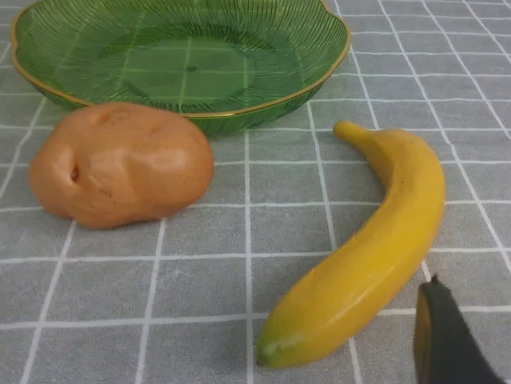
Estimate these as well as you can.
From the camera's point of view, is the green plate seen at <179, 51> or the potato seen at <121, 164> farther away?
green plate
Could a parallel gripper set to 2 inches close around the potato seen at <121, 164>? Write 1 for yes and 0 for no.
0
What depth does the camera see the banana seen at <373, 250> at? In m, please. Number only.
0.228
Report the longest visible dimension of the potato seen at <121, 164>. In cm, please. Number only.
9.4
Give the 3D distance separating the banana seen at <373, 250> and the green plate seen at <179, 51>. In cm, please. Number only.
29.3
